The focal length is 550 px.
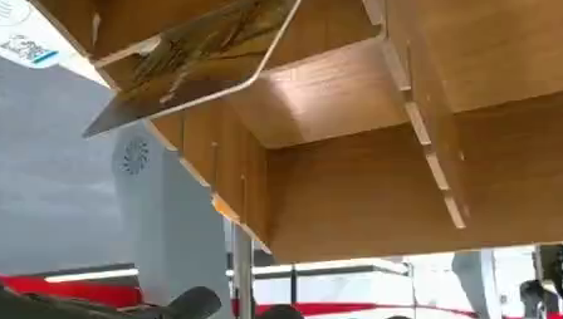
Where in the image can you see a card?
(199, 55)

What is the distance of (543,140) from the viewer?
0.225 metres

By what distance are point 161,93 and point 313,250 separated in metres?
0.148

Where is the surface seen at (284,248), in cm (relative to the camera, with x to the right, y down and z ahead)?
(0.1, 4.4, 26.6)

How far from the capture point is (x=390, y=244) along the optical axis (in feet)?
0.800

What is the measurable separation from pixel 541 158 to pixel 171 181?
1.040 m

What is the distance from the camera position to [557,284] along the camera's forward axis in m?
1.850

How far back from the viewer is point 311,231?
0.865ft

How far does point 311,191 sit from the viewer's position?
0.885ft

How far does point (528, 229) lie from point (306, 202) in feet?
0.330

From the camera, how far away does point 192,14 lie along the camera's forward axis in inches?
6.49

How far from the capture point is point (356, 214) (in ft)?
0.839

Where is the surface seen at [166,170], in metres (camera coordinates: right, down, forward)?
(-0.256, 0.025, 1.200)

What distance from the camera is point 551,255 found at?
6.993ft
